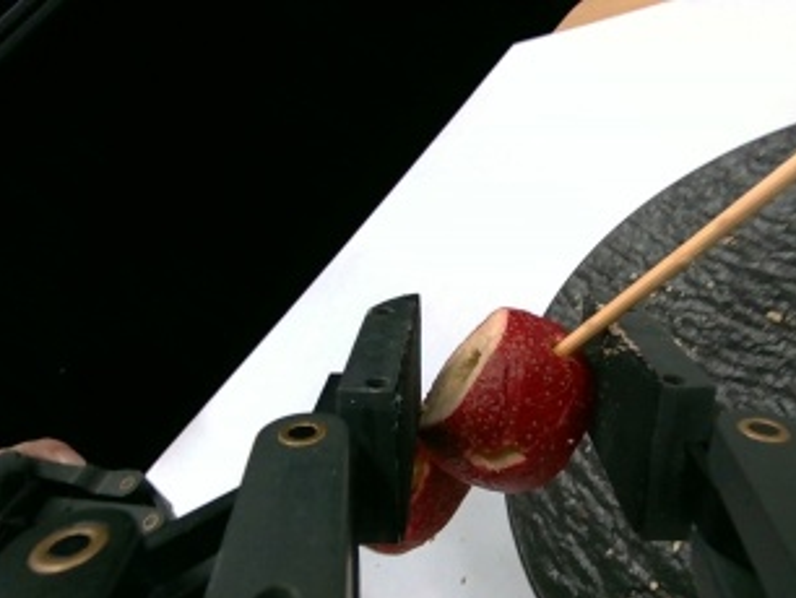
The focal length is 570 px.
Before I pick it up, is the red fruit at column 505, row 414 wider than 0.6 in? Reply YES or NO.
YES

